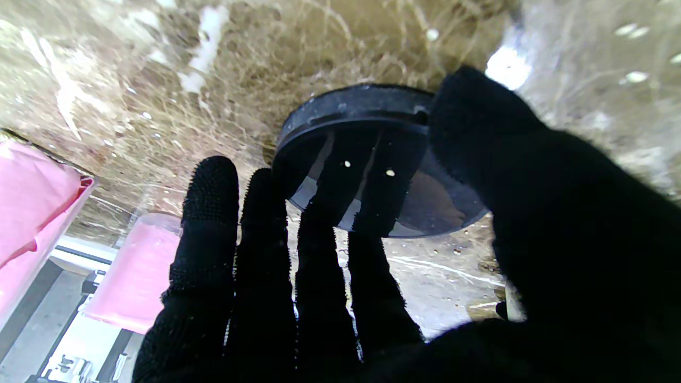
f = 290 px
Work out how far the pink container at pixel 37,197 is from the camera's viewpoint.

Approx. 16.7 centimetres

The spot at 357,208 — depth?

Approx. 14.3 centimetres

Which of the two, the lid at pixel 372,159 or the spot at 485,64, is further from the camera?

The lid at pixel 372,159

distance from the lid at pixel 372,159 to the pink container at pixel 37,197?

Approx. 19.5 centimetres

In terms of depth, which comes first from the camera: the spot at 73,47 or the spot at 462,295?

The spot at 73,47

Of the two, the spot at 96,26 and the spot at 546,19, which one is farther back?

The spot at 96,26

